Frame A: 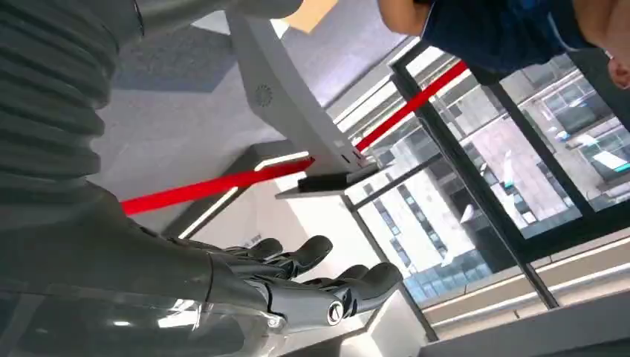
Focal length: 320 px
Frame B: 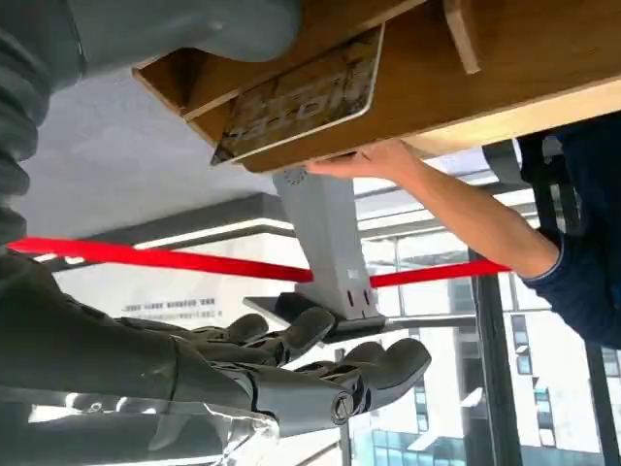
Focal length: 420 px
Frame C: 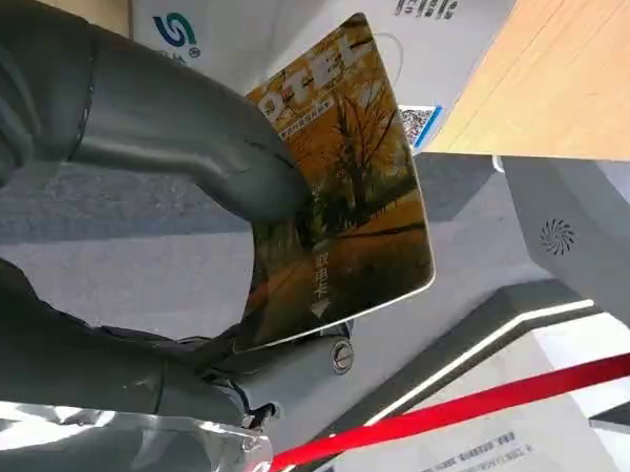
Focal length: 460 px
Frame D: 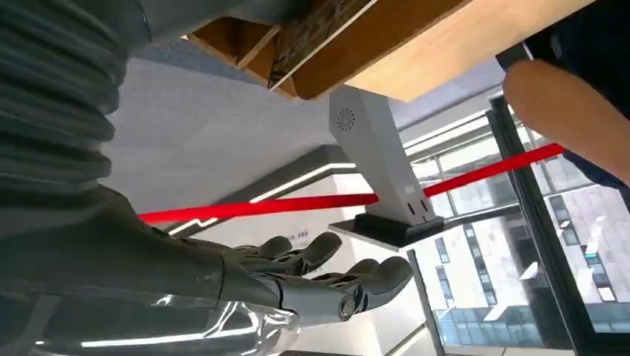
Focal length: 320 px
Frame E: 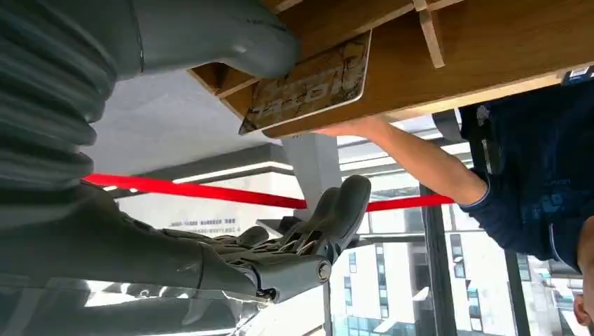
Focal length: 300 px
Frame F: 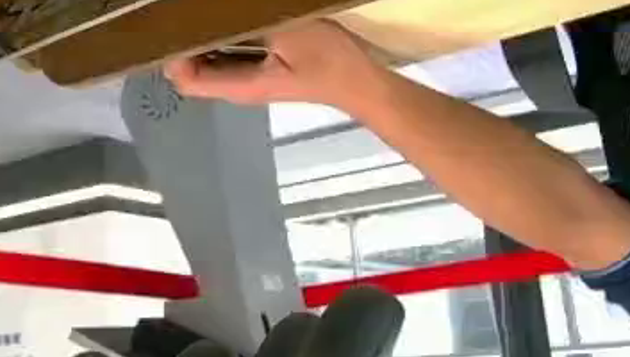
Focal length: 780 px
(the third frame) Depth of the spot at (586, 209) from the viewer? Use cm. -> 109 centimeters
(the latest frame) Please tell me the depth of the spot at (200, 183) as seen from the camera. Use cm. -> 124 centimeters
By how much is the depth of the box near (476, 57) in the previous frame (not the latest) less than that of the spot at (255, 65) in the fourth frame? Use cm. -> 2 centimeters
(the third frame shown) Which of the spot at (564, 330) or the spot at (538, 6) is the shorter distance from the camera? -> The spot at (538, 6)
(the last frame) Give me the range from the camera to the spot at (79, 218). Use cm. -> 302 centimeters
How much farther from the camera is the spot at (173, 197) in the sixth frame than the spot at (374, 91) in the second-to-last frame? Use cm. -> 113 centimeters
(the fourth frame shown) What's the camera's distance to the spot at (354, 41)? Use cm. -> 13 centimeters
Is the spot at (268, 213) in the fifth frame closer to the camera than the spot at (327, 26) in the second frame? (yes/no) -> No
